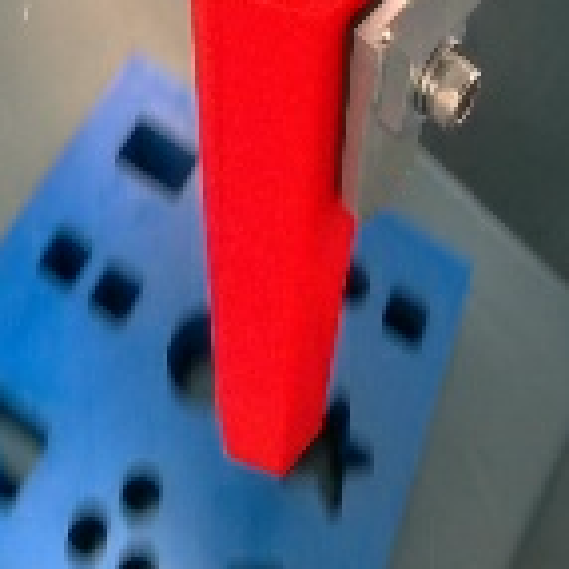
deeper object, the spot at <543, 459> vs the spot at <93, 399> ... The spot at <543, 459>.
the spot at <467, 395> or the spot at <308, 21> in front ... The spot at <308, 21>.
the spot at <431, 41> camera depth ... 107mm.
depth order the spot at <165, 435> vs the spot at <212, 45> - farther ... The spot at <165, 435>.
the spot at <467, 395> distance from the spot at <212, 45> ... 301mm.
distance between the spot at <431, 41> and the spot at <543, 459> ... 309mm.
